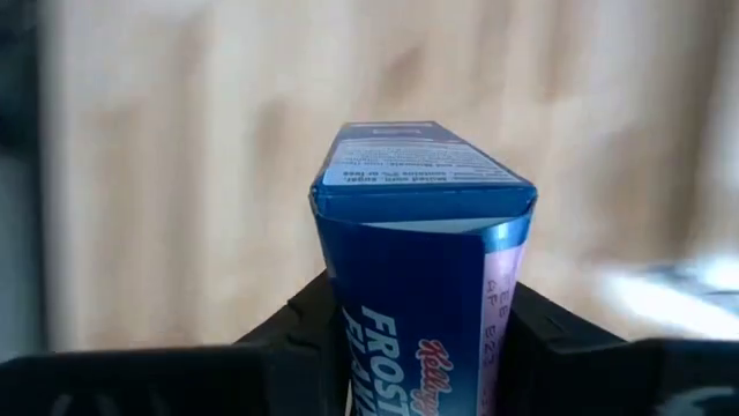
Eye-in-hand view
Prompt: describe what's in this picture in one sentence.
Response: a black gripper is holding a small blue kellogg's frosted flakes box above a blurry light wood surface.

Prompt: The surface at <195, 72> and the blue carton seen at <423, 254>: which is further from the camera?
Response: the surface at <195, 72>

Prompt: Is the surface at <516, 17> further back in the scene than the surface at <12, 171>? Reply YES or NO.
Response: YES

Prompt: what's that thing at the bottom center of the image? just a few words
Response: a kellogg's frosted flakes box

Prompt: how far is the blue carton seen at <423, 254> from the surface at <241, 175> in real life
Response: 257 millimetres

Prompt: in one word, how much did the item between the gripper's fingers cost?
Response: unknown

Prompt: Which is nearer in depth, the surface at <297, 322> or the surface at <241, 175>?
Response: the surface at <297, 322>

